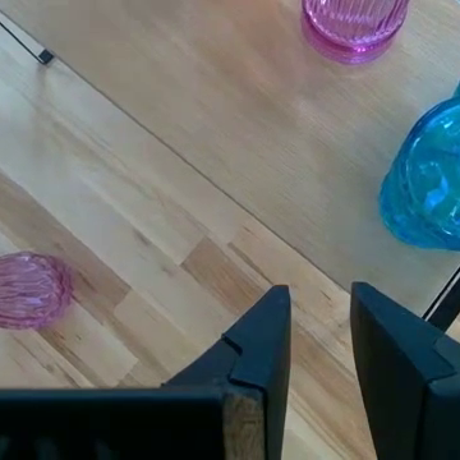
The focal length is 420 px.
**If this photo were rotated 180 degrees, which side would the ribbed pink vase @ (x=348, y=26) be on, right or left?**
left

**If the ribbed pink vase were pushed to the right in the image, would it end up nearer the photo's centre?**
no

